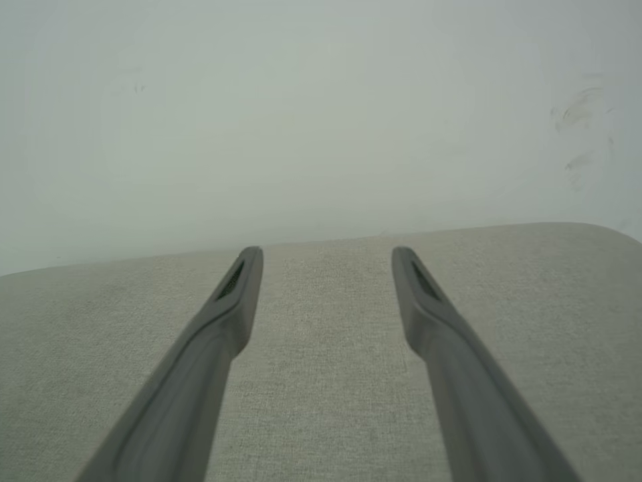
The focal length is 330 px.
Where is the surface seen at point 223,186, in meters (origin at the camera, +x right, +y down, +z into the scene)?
(-0.191, -0.107, 0.637)

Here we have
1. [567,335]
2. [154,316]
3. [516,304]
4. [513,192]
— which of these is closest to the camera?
[567,335]

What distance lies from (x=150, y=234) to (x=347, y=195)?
17.06 inches

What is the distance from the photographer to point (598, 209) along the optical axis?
23.63 inches

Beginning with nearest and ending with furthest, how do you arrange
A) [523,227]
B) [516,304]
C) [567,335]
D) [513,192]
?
[567,335], [516,304], [523,227], [513,192]

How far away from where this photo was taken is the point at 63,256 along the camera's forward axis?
0.756 m

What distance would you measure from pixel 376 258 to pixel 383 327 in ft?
0.408

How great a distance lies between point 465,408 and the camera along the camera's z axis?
62 millimetres

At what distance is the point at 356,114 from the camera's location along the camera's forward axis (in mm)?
556

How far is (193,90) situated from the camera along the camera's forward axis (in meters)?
0.557

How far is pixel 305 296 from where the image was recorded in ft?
1.203

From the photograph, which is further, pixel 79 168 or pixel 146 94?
pixel 79 168

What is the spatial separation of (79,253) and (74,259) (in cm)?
2.8

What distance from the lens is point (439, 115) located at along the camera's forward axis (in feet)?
1.792

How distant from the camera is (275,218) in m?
0.661

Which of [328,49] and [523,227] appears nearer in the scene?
[523,227]

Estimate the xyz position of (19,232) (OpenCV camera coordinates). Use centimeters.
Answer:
(-69.9, -1.9, 73.6)

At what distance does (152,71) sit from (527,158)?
2.200 ft

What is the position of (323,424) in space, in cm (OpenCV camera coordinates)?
(0.2, 13.4, 23.9)

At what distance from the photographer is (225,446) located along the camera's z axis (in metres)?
0.235

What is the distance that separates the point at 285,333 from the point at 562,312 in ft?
0.860

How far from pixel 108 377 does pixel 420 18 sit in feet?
2.015
